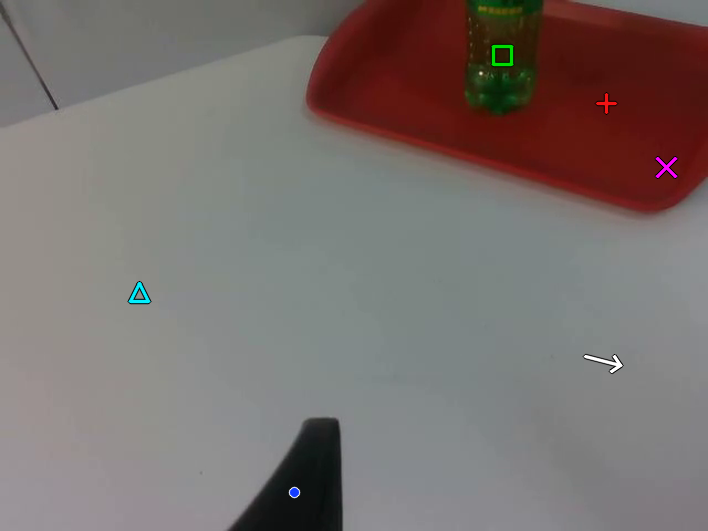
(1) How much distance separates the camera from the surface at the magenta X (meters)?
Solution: About 0.552m.
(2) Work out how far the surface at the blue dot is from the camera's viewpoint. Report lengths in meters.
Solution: About 0.089m.
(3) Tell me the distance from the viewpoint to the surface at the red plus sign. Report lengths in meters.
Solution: About 0.611m.
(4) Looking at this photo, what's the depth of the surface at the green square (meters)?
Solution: About 0.577m.
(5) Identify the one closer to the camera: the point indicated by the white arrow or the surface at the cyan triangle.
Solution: The point indicated by the white arrow.
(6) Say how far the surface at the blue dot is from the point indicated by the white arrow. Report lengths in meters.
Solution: About 0.399m.
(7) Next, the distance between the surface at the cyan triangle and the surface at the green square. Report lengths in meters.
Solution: About 0.357m.
